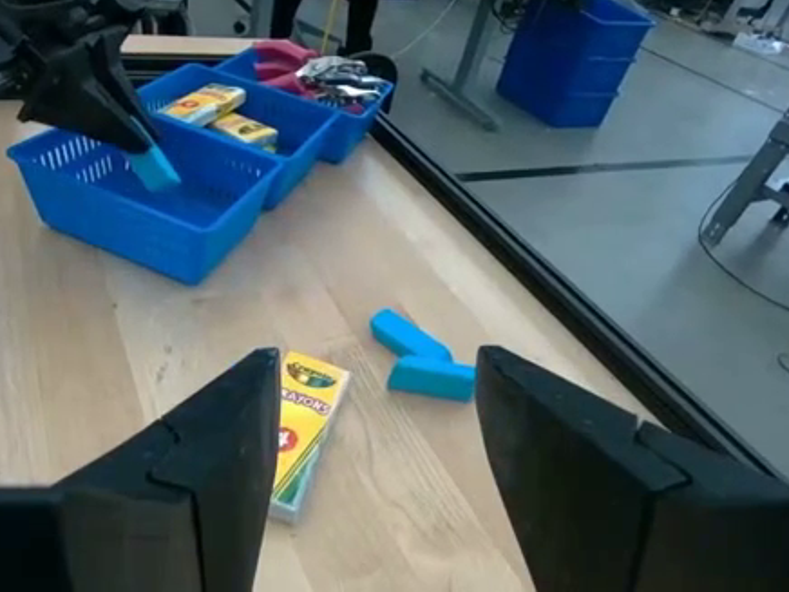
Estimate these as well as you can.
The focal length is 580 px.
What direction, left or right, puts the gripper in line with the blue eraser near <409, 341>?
right

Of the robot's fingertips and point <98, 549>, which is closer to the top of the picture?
the robot's fingertips

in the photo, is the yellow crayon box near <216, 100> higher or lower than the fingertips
higher

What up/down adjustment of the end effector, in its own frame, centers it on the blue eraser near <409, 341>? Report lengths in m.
down 0.117

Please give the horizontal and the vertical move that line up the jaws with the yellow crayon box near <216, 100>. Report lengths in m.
left 0.102, up 0.015

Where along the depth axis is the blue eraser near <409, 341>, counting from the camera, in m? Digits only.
0.369

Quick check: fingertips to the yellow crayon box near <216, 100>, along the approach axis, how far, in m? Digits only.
0.421

